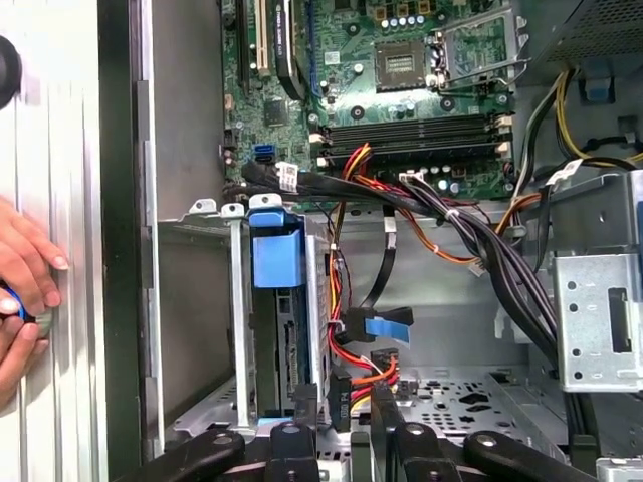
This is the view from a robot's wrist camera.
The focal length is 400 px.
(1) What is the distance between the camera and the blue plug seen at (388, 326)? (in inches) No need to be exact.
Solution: 6 in or so.
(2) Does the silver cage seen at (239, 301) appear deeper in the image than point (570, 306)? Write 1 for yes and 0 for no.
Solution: 1
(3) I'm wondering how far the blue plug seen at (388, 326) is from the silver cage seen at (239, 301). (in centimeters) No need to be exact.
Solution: It's about 9 cm.
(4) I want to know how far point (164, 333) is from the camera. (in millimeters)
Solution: Roughly 240 mm.
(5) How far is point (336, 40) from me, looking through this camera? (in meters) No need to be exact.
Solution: I'd estimate 0.35 m.
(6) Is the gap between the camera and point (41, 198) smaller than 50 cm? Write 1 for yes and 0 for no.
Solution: 1
